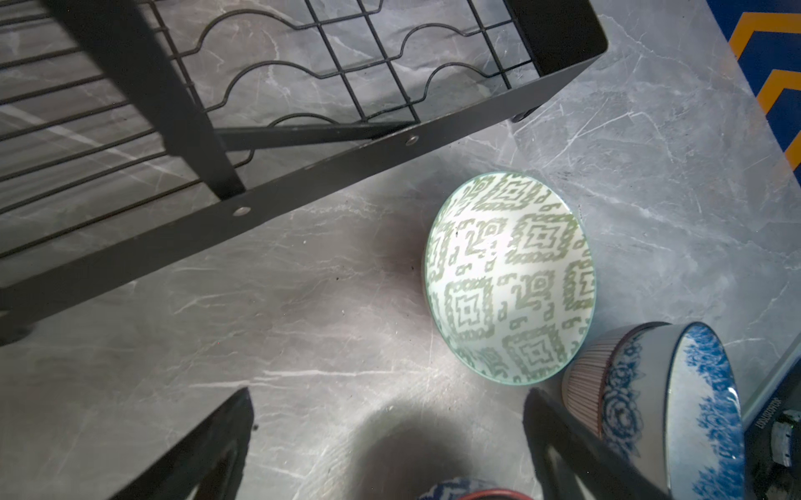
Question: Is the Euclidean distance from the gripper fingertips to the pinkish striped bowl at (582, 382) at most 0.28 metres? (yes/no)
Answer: yes

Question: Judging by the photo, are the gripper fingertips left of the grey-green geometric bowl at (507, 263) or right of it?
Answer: left

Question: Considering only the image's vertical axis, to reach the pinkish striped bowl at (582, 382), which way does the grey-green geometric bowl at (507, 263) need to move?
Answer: down

